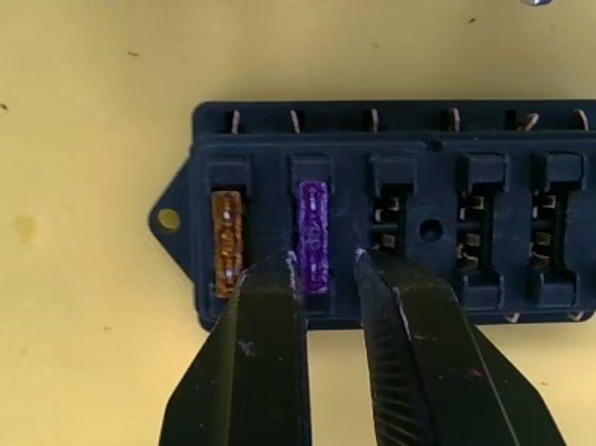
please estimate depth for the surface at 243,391 I'd estimate 6.2 centimetres.
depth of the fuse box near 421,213 Somewhere near 11.9 centimetres.
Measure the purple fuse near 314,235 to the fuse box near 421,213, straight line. About 2.2 centimetres apart.
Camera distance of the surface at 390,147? About 11.7 centimetres.
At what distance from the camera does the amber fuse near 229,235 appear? Estimated at 11.4 centimetres.
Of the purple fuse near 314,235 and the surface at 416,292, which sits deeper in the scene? The purple fuse near 314,235, it's more distant.
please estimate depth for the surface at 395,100 The surface at 395,100 sits about 13.5 centimetres away.
